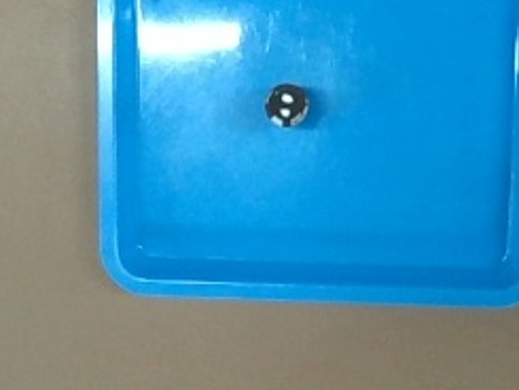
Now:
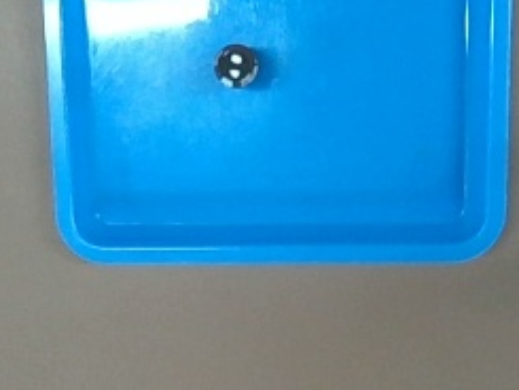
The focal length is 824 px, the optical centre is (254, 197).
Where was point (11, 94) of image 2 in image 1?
[60, 123]
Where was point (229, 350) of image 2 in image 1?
[265, 386]
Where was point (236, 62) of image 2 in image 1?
[287, 101]
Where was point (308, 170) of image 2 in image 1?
[352, 210]
